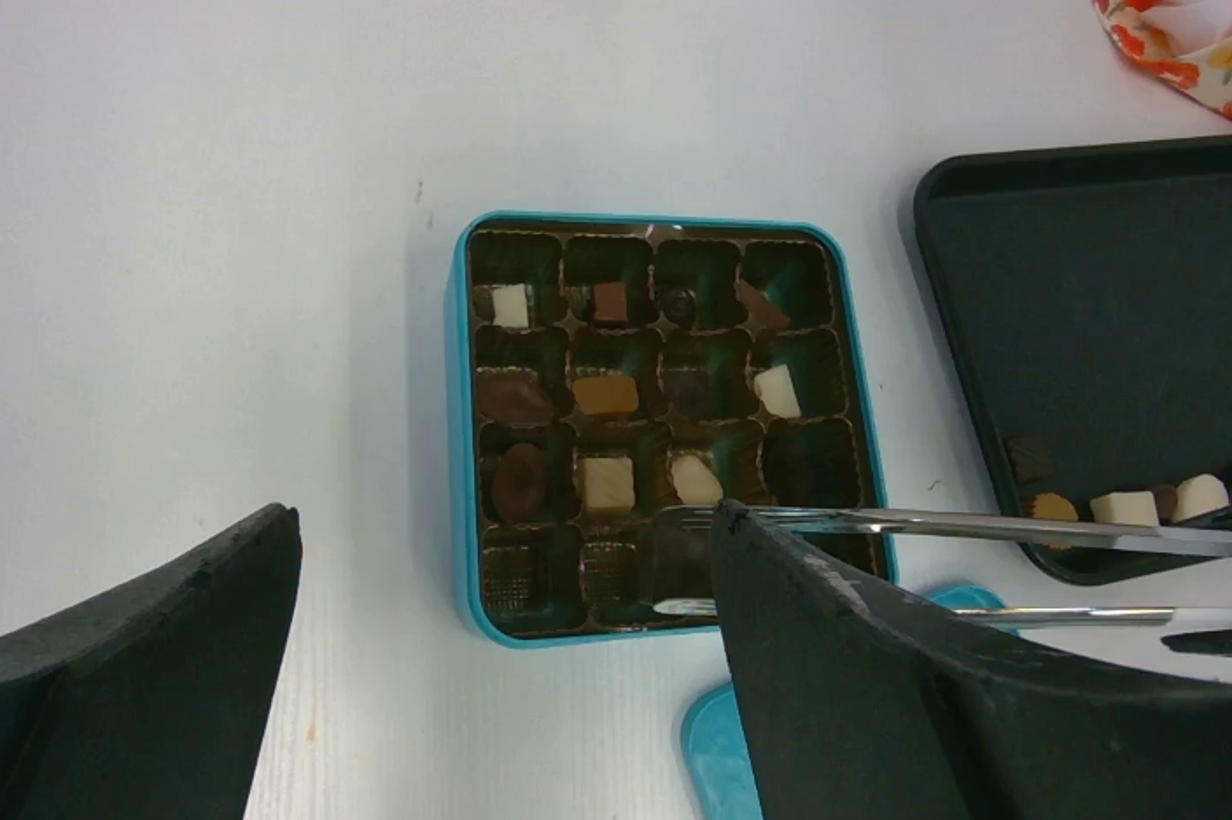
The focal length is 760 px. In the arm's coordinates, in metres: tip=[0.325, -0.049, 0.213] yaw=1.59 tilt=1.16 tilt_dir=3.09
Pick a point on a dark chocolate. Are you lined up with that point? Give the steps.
Dark chocolate: pixel (518, 485)
Going straight down, the gripper lands at: (441, 584)
Gap right in the image: about 0.032 m
Gap up in the image: about 0.041 m
Image right, in the arm's axes = (cos(yaw), sin(yaw)) = (cos(1.59), sin(1.59)) = (-0.019, 1.000)
Image up, in the arm's axes = (-sin(yaw), cos(yaw)) = (-1.000, -0.019)
Move = gap right * image right + gap up * image up = 0.032 * (-0.019, 1.000) + 0.041 * (-1.000, -0.019) = (-0.042, 0.031) m
Target = tip + move = (0.325, -0.049) + (-0.042, 0.031) = (0.283, -0.018) m
Distance to move = sqrt((-0.042)^2 + 0.031^2) = 0.052 m
Lined up (within 0.02 m)? 0.052 >= 0.02, so no
